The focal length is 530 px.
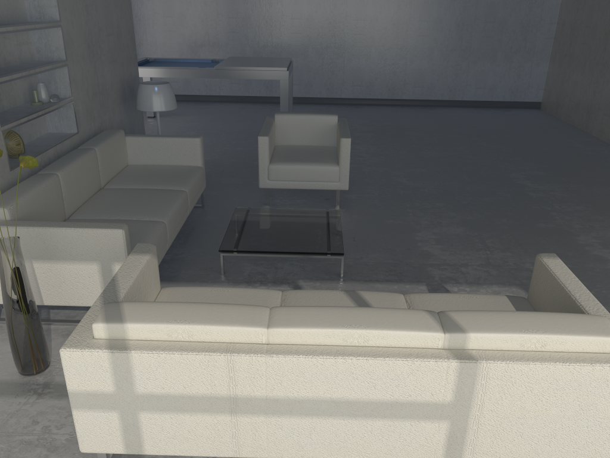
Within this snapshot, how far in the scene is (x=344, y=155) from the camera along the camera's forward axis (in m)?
4.28

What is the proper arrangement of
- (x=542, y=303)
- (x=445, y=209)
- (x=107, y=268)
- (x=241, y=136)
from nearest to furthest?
(x=542, y=303)
(x=107, y=268)
(x=445, y=209)
(x=241, y=136)

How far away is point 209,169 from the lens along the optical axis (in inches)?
212

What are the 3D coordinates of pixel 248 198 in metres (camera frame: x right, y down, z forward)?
(-0.49, -0.26, 4.62)

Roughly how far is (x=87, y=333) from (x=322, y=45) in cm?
747

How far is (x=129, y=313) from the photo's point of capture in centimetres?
174

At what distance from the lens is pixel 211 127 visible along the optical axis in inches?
279

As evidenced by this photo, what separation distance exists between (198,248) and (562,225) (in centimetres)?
283

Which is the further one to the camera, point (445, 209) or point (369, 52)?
point (369, 52)

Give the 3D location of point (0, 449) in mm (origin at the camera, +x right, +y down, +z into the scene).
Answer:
(-1180, 852, 2045)

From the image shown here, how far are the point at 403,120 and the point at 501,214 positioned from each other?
12.0 ft

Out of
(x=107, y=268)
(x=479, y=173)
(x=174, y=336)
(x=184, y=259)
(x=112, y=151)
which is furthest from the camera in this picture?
(x=479, y=173)

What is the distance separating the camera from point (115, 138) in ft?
13.0

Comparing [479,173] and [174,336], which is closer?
[174,336]

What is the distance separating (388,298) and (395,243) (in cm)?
146

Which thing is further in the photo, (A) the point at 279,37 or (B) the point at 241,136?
(A) the point at 279,37

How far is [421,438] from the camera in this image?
5.81ft

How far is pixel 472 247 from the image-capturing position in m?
3.78

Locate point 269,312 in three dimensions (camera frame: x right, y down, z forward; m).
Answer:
(-0.12, 0.28, 1.78)

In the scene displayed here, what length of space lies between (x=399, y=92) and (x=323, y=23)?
5.35ft

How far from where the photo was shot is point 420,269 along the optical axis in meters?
3.46

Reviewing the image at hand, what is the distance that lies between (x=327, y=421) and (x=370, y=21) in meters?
7.60

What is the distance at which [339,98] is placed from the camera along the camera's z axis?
8.71 meters
